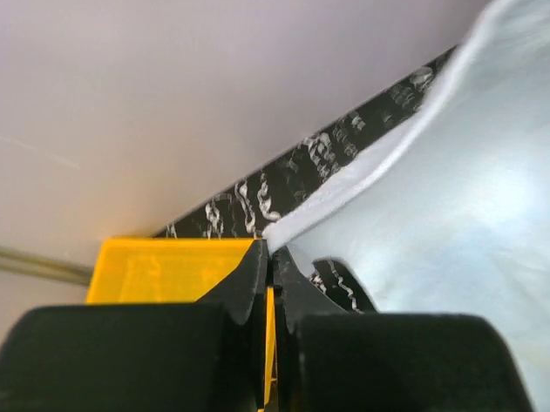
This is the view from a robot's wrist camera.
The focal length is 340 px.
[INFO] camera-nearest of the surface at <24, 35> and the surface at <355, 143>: the surface at <24, 35>
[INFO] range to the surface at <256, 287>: 9.0 centimeters
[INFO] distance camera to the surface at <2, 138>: 40.9 centimeters
